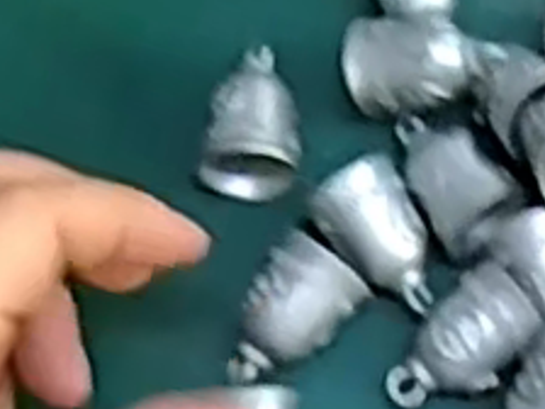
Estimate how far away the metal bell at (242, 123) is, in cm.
36.4
